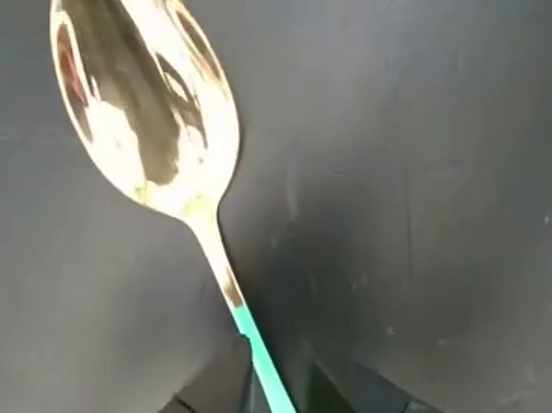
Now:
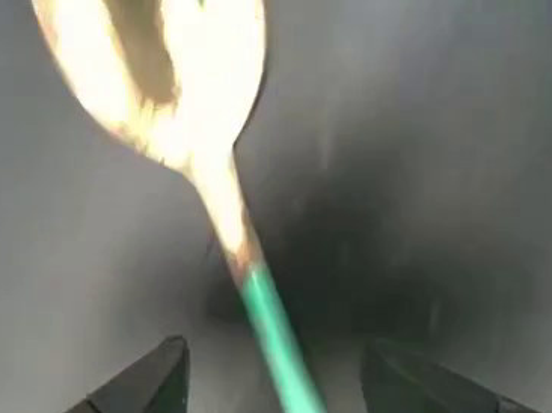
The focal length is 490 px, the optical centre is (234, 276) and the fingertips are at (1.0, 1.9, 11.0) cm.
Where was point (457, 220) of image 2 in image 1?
[404, 252]
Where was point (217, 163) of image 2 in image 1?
[208, 216]
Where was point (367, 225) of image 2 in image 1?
[332, 257]
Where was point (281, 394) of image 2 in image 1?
[269, 400]
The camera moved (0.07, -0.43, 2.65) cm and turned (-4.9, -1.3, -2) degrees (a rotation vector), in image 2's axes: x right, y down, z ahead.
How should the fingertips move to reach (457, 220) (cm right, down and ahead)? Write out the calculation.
In image 1: (404, 252)
Lens distortion: small
Without the rotation = (404, 252) rotated by (4.9, 1.3, 2) degrees = (419, 216)
Disparity in x = 419 − 457 = -38 px
Pixels from centre = 419 − 234 = 185 px
Depth = (focal length × move right − pixels from centre × move ahead) ÷ disparity = (490 × 0.07 − 185 × 2.65) ÷ (-38) = (34.3 − 490.25) ÷ (-38) = -455.95 ÷ (-38) = 12.0 cm
Right of the camera = (x − centre x) × depth ÷ focal length = (457 − 234) × 12.0 ÷ 490 = 5.5 cm
Down from the camera = (y − centre y) × depth ÷ focal length = (220 − 276) × 12.0 ÷ 490 = -1.4 cm
Offset = (right, down, depth) − fingertips = (5.5, -1.4, 12.0) − (1.0, 1.9, 11.0) = (4.5, -3.3, 1.0) cm
Between the fingers? no
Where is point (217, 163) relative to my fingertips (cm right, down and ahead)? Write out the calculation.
In image 1: (208, 216)
Lens distortion: small
Without the rotation = (208, 216) rotated by (4.9, 1.3, 2) degrees = (222, 172)
Disparity in y = 172 − 163 = 9 px, too small to triangulate
Depth ≈ 11.6 cm
Right of the camera = (x − centre x) × depth ÷ focal length = (217 − 234) × 11.6 ÷ 490 = -0.4 cm
Down from the camera = (y − centre y) × depth ÷ focal length = (163 − 276) × 11.6 ÷ 490 = -2.7 cm
Offset = (right, down, depth) − fingertips = (-0.4, -2.7, 11.6) − (1.0, 1.9, 11.0) = (-1.4, -4.6, 0.6) cm
Between the fingers? no
